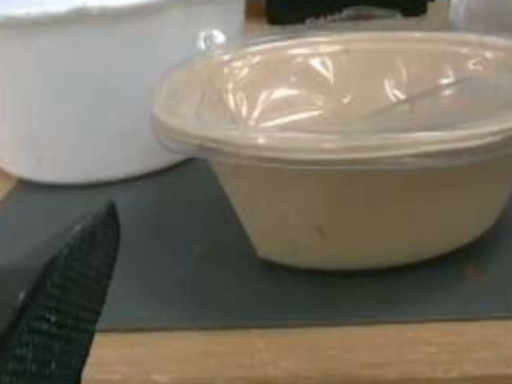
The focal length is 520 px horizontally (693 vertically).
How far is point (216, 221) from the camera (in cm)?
29.3
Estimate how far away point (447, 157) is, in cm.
18.7
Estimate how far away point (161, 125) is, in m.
0.224
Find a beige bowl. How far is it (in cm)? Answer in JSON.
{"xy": [369, 190], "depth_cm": 20.6}
